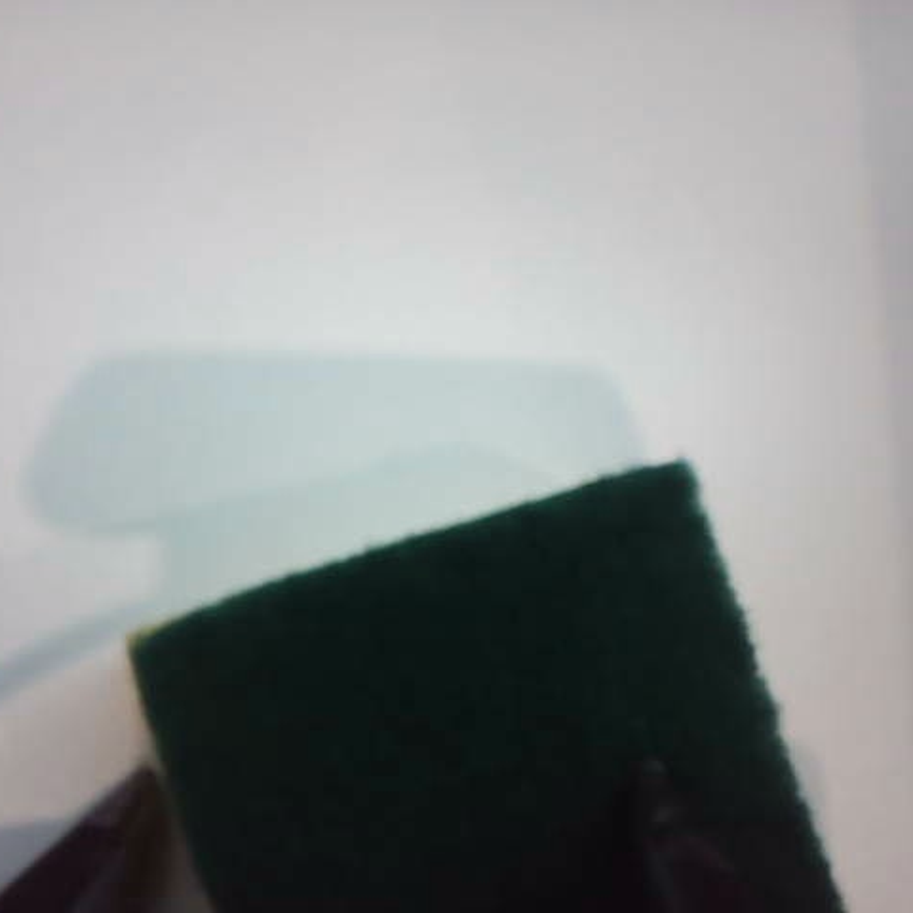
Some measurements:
Prompt: Depth reading at the sponge seen at x=407, y=727? A rough figure will do.
Response: 9 cm.

